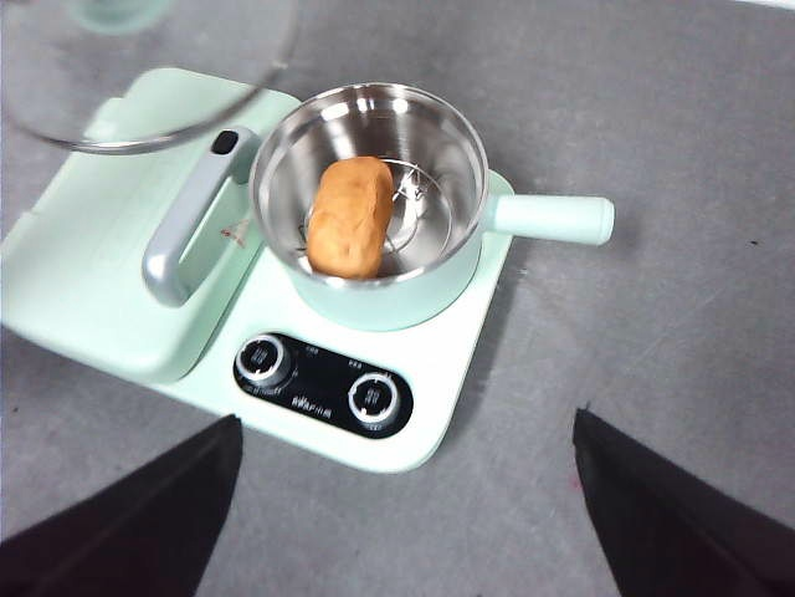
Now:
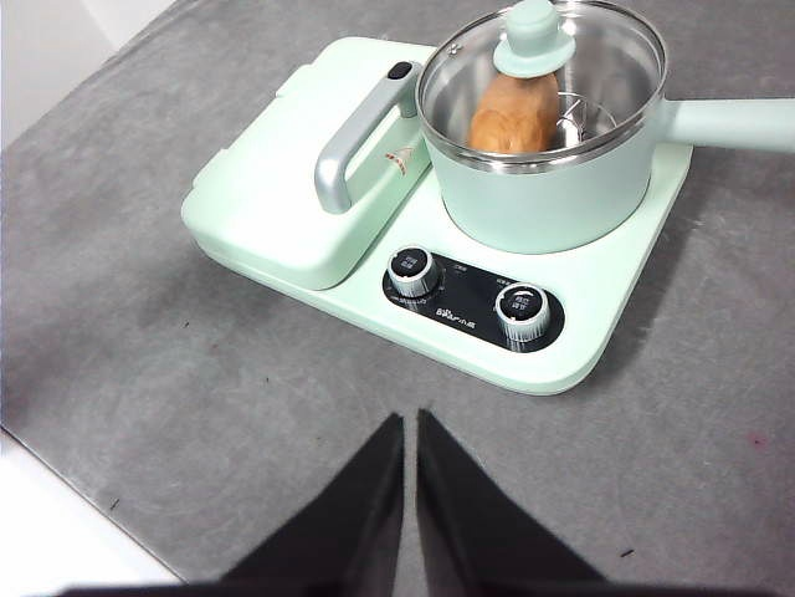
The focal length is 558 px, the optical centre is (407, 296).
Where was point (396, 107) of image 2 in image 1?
[227, 180]
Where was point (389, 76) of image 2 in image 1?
[213, 149]
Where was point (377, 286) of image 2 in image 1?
[227, 374]
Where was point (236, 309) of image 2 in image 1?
[71, 387]
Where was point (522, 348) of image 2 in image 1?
[377, 435]
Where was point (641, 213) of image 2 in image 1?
[475, 284]
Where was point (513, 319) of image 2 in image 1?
[367, 412]
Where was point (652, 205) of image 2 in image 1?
[484, 275]
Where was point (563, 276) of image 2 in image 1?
[410, 357]
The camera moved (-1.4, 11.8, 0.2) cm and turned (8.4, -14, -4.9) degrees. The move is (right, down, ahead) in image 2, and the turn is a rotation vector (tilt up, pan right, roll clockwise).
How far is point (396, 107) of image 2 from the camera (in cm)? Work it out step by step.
In image 1: (227, 180)
Lens distortion: small
With the camera's turn undone = (227, 180) rotated by (-8.4, 14, 4.9) degrees = (378, 259)
Shift in y = 259 - 107 = 152 px
Pixels from centre = 259 - 296 = -37 px
Depth = (focal length * move down - pixels from centre * move ahead) / shift = (558 * 11.8 - (-37) * 0.2) / 152 = (6584.4 - (-7.4)) / 152 = 6591.8 / 152 = 43.4 cm
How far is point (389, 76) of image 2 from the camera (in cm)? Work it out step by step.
In image 1: (213, 149)
Lens distortion: small
With the camera's turn undone = (213, 149) rotated by (-8.4, 14, 4.9) degrees = (368, 230)
Shift in y = 230 - 76 = 154 px
Pixels from centre = 230 - 296 = -66 px
Depth = (focal length * move down - pixels from centre * move ahead) / shift = (558 * 11.8 - (-66) * 0.2) / 154 = (6584.4 - (-13.2)) / 154 = 6597.6 / 154 = 42.8 cm
